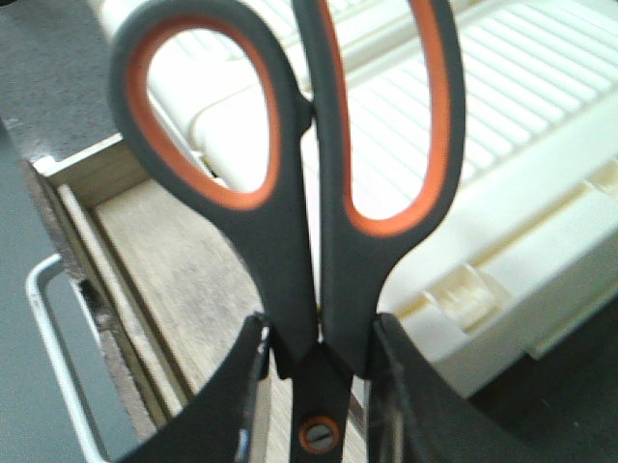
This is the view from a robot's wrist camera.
> Where in the image do you see the scissors, and how far from the camera (in centimeters)? Answer "null" if you can't see it.
<291, 242>, 11.4 centimetres
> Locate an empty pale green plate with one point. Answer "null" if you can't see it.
null
> At which pixel can you see the thin metal handle, and how far away, in centimeters? Answer "null" if you can't see it.
<48, 338>, 30.4 centimetres
> Find a white moulded plastic tray and give the pixel. Answer "null" if you can't see it.
<541, 145>
